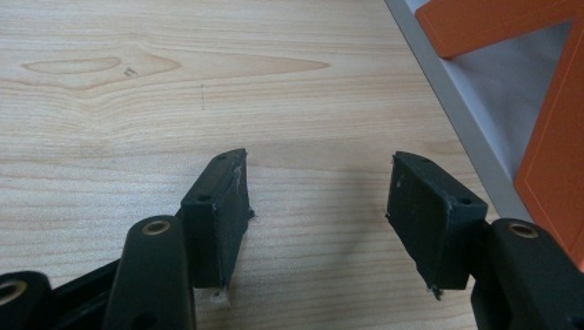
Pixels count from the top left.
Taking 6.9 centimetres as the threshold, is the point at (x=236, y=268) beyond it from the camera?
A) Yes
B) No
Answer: A) Yes
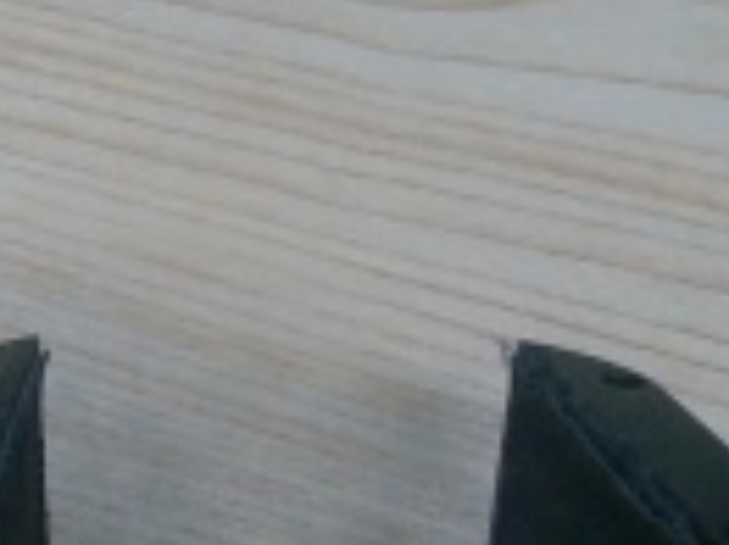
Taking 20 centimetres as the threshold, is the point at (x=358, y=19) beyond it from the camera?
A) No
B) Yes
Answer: A) No
